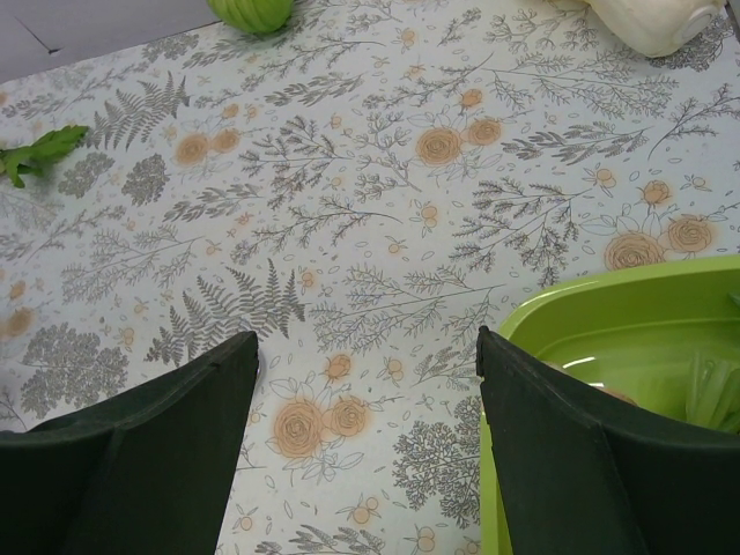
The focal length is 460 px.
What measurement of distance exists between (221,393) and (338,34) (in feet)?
1.534

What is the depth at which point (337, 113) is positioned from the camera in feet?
1.452

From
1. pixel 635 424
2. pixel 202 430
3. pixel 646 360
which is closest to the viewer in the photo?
pixel 635 424

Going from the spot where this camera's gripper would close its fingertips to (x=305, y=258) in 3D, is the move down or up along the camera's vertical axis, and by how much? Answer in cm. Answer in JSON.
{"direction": "up", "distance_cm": 4.0}

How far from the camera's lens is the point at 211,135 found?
0.478 metres

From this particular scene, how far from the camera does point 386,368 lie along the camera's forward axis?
346mm

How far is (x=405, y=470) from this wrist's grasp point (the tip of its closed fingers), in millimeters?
204

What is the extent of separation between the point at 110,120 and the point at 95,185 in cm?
8.9

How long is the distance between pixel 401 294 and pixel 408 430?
0.104 metres

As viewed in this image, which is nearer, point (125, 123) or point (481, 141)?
point (481, 141)

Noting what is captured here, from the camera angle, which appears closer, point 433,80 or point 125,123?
point 433,80

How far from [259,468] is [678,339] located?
30.3cm

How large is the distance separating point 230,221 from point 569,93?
323mm

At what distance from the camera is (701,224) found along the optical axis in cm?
32.0

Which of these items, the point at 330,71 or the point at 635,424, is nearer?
the point at 635,424

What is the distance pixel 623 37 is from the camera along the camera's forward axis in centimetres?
35.8

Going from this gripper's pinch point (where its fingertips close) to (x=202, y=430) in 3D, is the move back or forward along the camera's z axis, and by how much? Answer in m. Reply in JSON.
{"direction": "back", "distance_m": 0.048}

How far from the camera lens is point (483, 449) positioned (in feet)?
0.768

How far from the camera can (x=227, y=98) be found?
1.608 feet

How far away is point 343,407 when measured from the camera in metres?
0.344

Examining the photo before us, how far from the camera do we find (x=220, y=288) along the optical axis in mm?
410

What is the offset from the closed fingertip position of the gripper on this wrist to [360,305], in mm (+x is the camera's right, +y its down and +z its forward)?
(-7, 0, 219)

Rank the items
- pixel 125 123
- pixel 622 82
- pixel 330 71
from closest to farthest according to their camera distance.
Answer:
pixel 622 82 → pixel 330 71 → pixel 125 123

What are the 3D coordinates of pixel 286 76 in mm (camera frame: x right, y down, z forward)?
(-89, -217, 478)

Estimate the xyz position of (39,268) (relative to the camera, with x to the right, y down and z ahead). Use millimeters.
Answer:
(-352, -15, 479)

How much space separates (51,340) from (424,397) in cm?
37.1

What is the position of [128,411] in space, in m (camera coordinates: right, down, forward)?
(-0.044, 0.024, 0.082)
